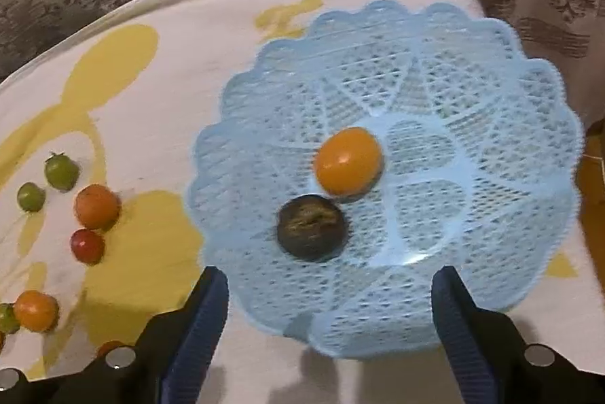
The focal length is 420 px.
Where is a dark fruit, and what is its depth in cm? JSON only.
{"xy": [314, 229], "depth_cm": 22.8}
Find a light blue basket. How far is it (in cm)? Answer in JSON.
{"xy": [472, 122], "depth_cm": 25.3}
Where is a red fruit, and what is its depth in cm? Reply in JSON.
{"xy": [87, 245], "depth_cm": 29.4}
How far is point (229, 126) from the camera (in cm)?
26.1
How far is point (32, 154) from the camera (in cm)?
40.4
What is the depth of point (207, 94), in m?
0.348
